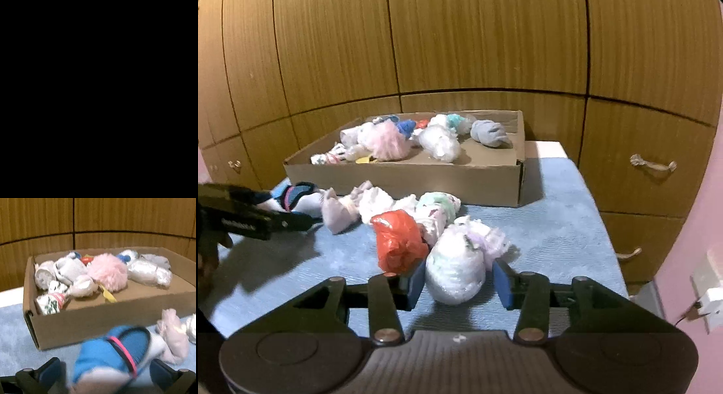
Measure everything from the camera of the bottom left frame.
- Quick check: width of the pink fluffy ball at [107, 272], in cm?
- 6.3 centimeters.
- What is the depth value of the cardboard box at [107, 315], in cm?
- 16.4 centimeters.
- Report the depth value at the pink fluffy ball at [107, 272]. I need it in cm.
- 23.4 centimeters.
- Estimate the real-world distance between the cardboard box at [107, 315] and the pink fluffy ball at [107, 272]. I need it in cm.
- 9.5 centimeters.
